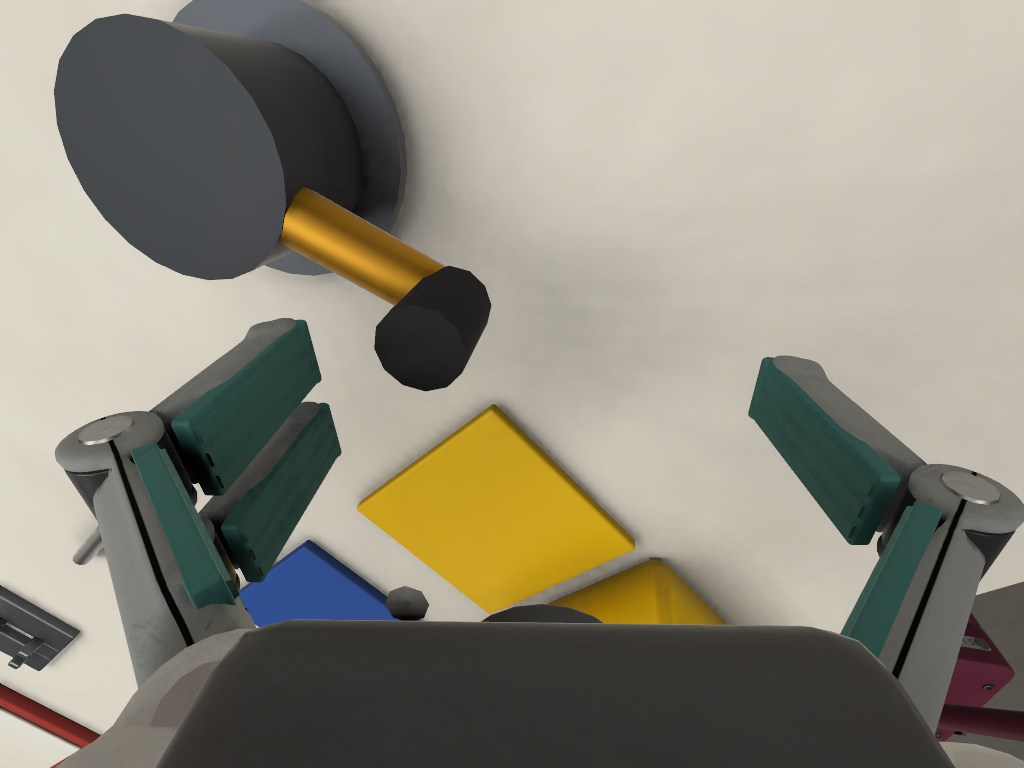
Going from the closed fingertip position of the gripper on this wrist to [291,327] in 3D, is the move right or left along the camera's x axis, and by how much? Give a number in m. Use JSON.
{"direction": "left", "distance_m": 0.062}

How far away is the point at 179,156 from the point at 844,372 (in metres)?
0.258

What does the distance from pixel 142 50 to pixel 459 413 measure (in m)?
0.176

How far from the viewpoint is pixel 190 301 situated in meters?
0.239

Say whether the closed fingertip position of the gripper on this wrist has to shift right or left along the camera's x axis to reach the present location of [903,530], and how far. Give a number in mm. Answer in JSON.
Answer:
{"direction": "right", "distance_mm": 55}

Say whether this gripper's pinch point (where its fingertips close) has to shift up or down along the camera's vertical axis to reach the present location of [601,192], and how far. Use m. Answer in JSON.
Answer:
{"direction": "up", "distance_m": 0.076}

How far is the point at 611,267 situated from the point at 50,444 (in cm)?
38.0

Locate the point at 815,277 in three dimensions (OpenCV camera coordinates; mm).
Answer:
(121, -42, 187)

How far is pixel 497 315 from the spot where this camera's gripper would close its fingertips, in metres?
0.091

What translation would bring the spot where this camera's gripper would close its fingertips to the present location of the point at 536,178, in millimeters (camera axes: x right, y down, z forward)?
(3, -82, 52)

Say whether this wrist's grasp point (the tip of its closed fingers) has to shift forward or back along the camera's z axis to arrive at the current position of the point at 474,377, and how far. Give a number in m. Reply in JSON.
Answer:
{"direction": "forward", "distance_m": 0.103}

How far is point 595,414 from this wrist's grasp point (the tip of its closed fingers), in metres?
0.110

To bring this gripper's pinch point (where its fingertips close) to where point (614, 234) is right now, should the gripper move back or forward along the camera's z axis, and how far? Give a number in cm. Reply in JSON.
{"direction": "forward", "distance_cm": 5.8}

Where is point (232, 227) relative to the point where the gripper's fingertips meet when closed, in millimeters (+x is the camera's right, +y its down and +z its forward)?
(-93, -49, 12)

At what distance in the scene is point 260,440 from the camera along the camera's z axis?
10.3cm

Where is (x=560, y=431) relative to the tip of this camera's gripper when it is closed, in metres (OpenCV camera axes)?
(0.019, 0.023, 0.112)

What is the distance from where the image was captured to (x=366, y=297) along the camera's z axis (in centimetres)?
22.3

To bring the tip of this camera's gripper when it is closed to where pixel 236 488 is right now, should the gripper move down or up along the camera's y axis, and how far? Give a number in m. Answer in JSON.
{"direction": "down", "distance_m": 0.022}

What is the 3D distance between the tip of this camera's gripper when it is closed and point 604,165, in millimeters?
100

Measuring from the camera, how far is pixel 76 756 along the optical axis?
0.037 metres
